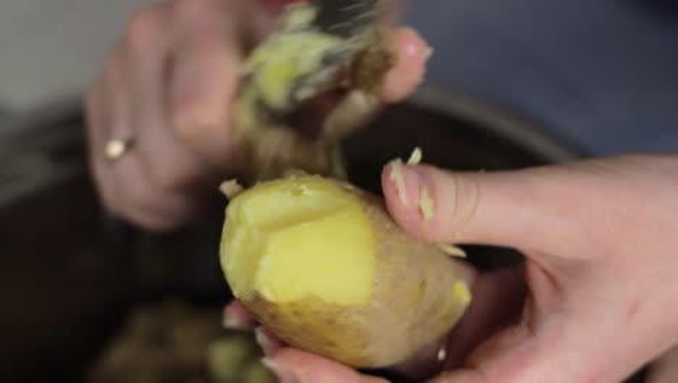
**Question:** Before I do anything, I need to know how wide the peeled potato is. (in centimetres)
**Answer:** 4.6

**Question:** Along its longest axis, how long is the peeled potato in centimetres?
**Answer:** 6.9

